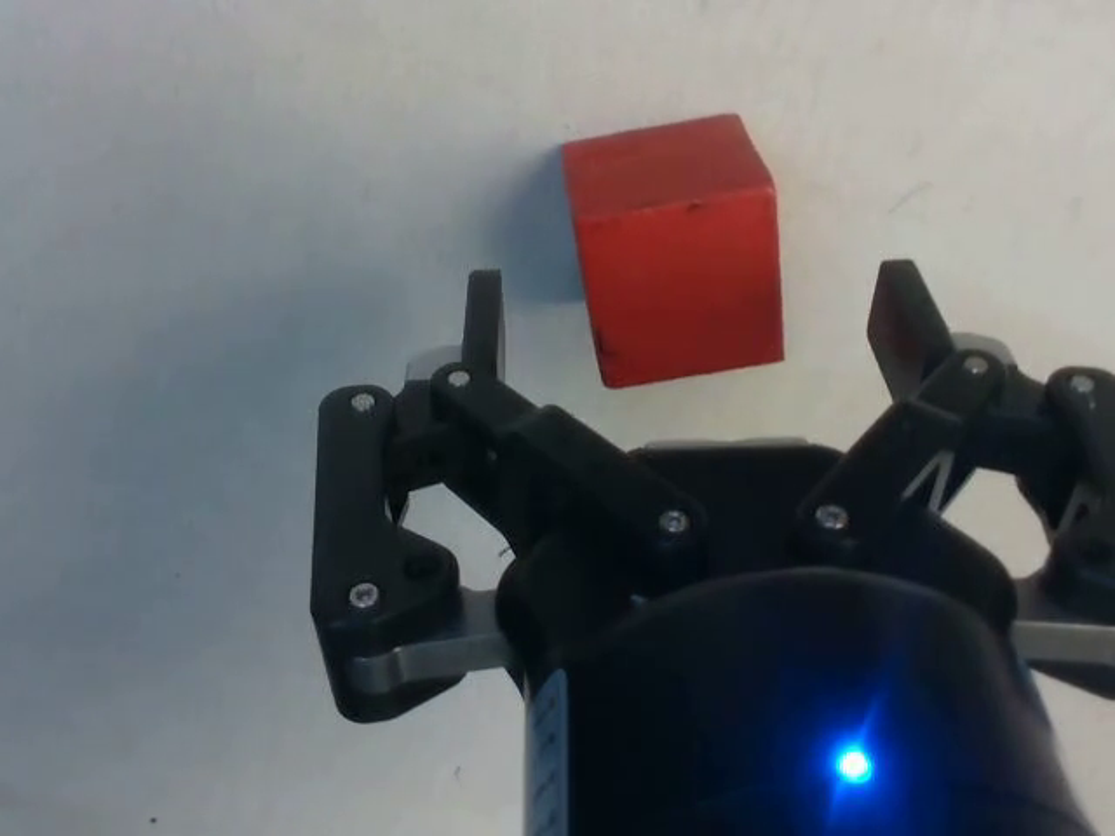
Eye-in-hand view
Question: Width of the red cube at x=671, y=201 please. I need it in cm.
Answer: 4.8 centimeters

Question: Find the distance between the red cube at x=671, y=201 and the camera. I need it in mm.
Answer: 254 millimeters

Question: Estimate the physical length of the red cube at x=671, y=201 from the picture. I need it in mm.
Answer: 69 millimeters

